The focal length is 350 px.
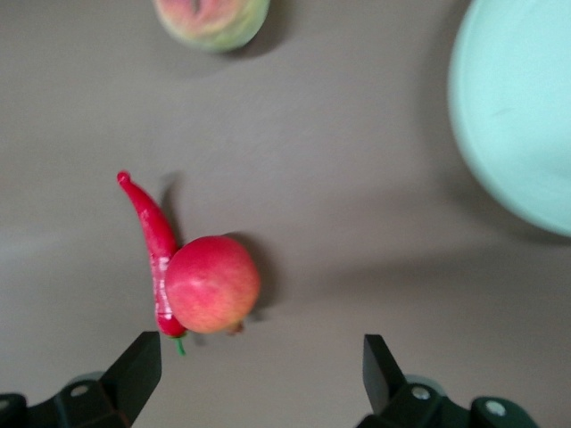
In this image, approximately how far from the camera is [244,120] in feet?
0.989

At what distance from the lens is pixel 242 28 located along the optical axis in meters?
0.249

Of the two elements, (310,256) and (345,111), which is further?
(310,256)

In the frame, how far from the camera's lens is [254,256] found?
32.0cm

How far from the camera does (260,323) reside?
0.330 metres

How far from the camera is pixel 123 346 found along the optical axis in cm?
36.8

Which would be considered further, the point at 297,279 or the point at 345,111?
the point at 297,279

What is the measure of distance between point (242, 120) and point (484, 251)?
0.752 ft

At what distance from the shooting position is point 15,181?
0.362 metres

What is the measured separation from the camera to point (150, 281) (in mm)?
348

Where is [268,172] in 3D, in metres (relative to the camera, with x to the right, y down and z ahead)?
(-0.017, -0.038, 0.305)

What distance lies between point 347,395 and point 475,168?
231 mm

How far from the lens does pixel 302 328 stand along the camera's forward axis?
1.055ft

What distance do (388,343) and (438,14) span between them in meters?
0.271

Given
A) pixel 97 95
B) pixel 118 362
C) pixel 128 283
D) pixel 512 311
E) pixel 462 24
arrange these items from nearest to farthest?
1. pixel 118 362
2. pixel 462 24
3. pixel 512 311
4. pixel 97 95
5. pixel 128 283

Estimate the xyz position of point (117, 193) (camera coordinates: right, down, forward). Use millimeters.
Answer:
(-169, -22, 340)

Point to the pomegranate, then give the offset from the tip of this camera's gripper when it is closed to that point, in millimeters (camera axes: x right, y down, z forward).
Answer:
(213,283), offset (-44, -9, 92)

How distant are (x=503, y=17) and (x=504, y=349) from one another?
0.844 feet
